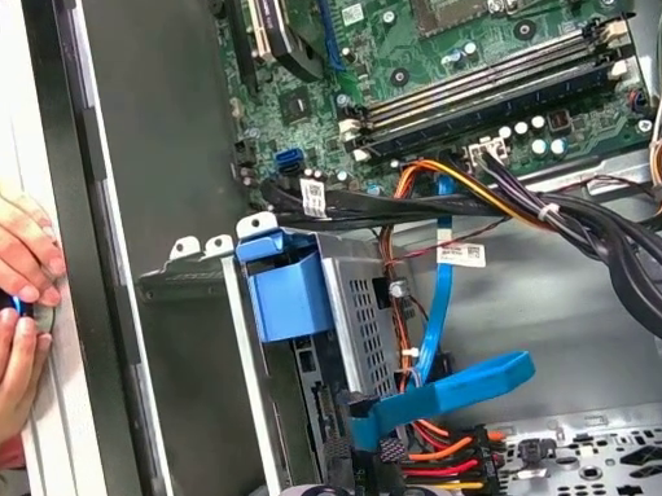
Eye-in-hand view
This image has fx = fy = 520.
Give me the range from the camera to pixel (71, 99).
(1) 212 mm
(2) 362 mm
(1)
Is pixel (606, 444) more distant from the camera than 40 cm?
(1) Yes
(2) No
(2)
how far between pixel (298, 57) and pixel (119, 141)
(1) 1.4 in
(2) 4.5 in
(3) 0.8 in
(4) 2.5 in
(2)
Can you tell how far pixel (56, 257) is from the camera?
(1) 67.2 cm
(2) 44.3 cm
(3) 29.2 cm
(2)
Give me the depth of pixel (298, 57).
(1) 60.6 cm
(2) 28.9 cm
(2)
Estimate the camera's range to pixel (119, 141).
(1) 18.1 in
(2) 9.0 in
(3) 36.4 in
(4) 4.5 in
(2)
